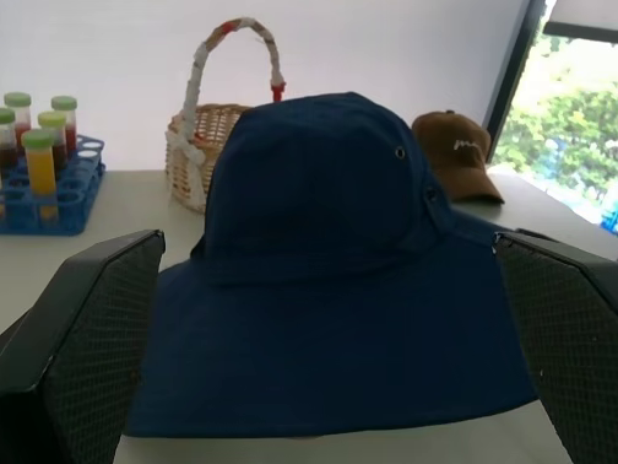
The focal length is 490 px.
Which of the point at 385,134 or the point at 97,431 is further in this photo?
the point at 385,134

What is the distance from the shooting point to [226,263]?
31.4 cm

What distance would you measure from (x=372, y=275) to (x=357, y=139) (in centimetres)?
8.6

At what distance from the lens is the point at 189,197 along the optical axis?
0.622 metres

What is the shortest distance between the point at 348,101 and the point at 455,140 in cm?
52.8

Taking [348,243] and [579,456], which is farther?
[348,243]

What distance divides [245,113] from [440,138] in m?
0.571

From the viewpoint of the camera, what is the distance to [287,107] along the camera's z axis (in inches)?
12.81

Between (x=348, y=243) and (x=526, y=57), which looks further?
(x=526, y=57)

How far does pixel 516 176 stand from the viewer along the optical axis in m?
0.924

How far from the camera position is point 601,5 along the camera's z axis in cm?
102.6

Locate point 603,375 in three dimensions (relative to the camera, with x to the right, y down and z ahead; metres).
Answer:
(0.044, 0.021, 0.074)

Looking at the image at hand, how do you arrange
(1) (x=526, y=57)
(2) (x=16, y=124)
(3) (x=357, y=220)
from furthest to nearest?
(1) (x=526, y=57), (2) (x=16, y=124), (3) (x=357, y=220)

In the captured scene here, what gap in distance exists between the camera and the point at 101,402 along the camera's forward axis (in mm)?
71

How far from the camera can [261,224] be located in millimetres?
301

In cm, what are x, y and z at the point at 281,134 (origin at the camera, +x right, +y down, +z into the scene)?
(-1.7, -6.0, 29.4)

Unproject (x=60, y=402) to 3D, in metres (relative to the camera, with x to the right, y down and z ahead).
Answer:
(-0.032, 0.022, 0.061)

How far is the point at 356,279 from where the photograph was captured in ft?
1.007

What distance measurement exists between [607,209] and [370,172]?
4.251 ft

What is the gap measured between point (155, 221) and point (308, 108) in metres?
0.354

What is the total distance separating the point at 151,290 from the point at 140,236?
0.037ft

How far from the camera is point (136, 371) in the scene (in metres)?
0.087

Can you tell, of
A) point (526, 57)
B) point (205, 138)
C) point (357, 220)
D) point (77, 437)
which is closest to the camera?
point (77, 437)
